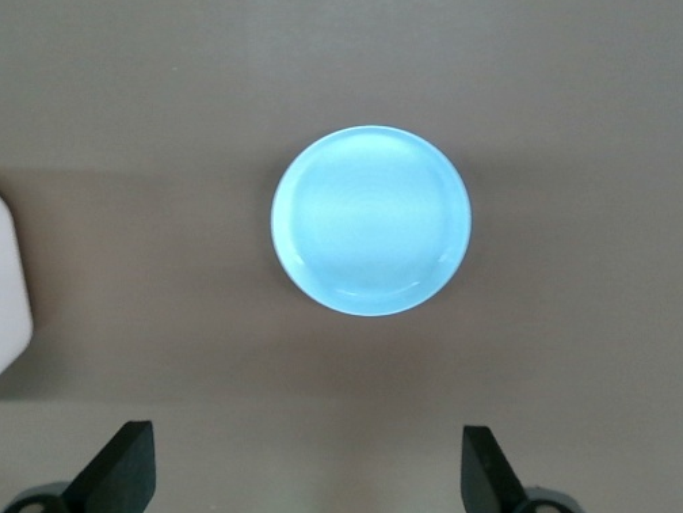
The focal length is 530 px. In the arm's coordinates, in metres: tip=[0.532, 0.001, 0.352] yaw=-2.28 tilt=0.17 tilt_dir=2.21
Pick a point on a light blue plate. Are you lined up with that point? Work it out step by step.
Light blue plate: at (369, 206)
Going straight down, the gripper lands at: (346, 205)
Error right in the image ≈ 0.023 m
Error up in the image ≈ -0.002 m
Image right, in the arm's axes = (cos(yaw), sin(yaw)) = (cos(-2.28), sin(-2.28)) = (-0.651, -0.759)
Image up, in the arm's axes = (-sin(yaw), cos(yaw)) = (0.759, -0.651)
Move = error right × image right + error up × image up = 0.023 × (-0.651, -0.759) + (-0.002) × (0.759, -0.651) = (-0.016, -0.016) m
New position = tip + move = (0.532, 0.001) + (-0.016, -0.016) = (0.516, -0.015) m
Distance to move = √((-0.016)² + (-0.016)²) = 0.023 m
Lined up (within 0.02 m)? 0.023 ≥ 0.02, so no
